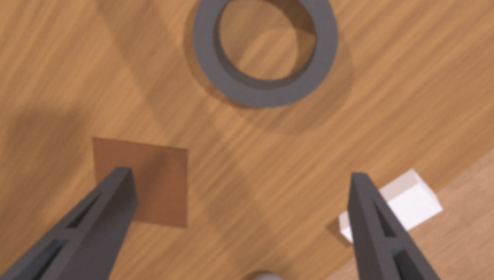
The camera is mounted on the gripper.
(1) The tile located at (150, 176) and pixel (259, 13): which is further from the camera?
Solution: The tile located at (150, 176).
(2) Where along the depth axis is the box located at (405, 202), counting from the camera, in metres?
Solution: 0.324 metres.
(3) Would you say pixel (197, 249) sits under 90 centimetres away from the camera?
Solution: Yes.
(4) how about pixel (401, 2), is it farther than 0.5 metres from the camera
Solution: No.
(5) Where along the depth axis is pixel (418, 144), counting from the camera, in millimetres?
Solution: 324 millimetres.
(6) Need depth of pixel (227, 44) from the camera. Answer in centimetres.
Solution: 30.7 centimetres.
